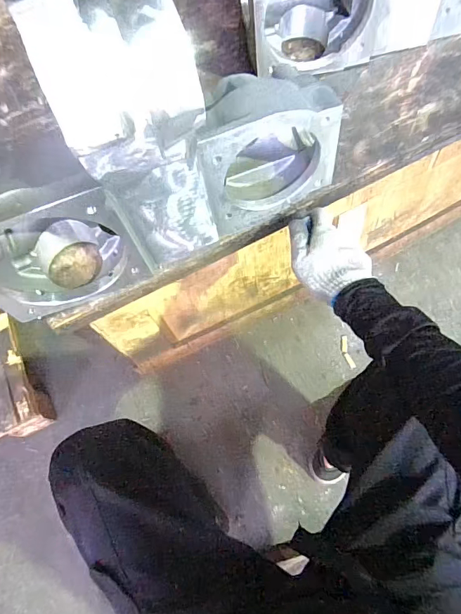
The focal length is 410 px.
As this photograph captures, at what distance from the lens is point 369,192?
82.1cm

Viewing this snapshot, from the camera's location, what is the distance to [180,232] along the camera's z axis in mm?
542

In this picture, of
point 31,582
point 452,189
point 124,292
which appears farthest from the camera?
point 452,189

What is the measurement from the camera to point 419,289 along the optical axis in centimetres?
110.6

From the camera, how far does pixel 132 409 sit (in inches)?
40.27

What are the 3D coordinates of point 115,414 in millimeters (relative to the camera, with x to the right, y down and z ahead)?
(-284, 267, 1020)

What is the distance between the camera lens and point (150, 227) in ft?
1.685

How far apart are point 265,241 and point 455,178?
1.740 ft

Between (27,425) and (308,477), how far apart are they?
0.657m

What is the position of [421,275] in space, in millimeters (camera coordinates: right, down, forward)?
(516, -84, 1112)

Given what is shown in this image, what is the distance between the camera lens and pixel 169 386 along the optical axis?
103.9cm

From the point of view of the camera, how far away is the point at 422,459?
1.587 feet

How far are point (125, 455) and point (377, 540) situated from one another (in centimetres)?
32.4

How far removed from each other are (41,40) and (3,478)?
0.962 meters

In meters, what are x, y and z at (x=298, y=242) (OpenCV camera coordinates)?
(0.085, -0.081, 0.516)

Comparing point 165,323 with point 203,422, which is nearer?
point 165,323

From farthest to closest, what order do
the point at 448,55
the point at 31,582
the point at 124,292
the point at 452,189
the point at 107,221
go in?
the point at 452,189 > the point at 31,582 > the point at 448,55 > the point at 124,292 > the point at 107,221

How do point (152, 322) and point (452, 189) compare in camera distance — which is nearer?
point (152, 322)

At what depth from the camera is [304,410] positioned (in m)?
0.980

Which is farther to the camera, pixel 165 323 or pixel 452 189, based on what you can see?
pixel 452 189

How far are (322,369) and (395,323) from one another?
0.603 metres

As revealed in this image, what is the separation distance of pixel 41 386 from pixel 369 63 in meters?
0.983

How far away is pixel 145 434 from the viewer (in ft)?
1.900
